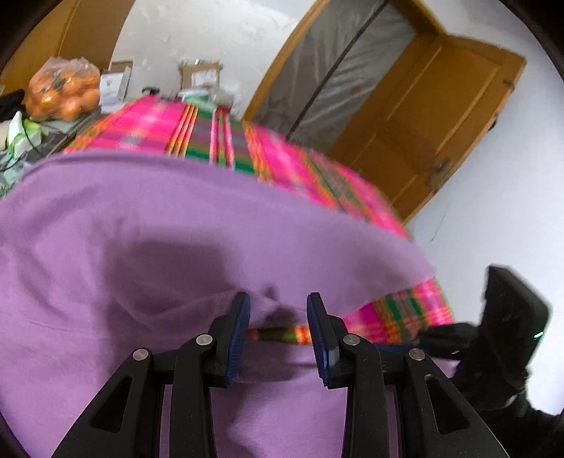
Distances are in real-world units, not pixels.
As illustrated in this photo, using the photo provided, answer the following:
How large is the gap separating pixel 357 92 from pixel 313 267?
70.29 inches

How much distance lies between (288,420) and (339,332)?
10.1 centimetres

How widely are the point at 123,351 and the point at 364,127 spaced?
1776 millimetres

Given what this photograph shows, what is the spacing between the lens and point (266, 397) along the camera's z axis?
0.411 ft

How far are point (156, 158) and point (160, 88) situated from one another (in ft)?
3.857

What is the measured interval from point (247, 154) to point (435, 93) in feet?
4.323

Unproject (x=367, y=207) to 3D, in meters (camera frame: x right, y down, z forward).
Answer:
(0.215, -0.086, 0.505)

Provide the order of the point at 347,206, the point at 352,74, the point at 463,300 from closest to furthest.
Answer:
the point at 347,206
the point at 463,300
the point at 352,74

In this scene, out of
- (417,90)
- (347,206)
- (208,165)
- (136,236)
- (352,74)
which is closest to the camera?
(136,236)

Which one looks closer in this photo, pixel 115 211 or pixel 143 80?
pixel 115 211

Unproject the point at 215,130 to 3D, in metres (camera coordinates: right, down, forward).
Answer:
(-0.128, -0.219, 0.371)

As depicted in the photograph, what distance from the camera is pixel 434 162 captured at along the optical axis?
847 mm

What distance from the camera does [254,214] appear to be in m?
0.246

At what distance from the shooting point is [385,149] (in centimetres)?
118.7

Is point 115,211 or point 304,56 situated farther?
point 304,56

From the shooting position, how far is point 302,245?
0.838 feet

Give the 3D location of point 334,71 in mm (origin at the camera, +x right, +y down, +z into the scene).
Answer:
(403, -1283, 1223)

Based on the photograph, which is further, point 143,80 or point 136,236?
point 143,80

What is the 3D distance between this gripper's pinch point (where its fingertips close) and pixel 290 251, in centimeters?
11.1

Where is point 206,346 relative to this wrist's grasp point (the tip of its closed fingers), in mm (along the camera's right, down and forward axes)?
(-28, 5, -58)

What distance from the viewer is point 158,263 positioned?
148mm

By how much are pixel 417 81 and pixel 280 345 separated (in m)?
1.678

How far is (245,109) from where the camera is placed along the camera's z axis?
115.0 centimetres

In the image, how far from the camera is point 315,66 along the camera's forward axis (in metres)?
1.177

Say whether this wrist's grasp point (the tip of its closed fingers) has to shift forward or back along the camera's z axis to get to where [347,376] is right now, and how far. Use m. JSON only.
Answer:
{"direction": "back", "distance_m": 0.066}

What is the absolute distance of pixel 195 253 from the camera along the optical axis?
0.173m

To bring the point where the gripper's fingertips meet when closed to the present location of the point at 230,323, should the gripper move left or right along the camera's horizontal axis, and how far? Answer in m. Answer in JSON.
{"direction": "left", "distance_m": 0.021}
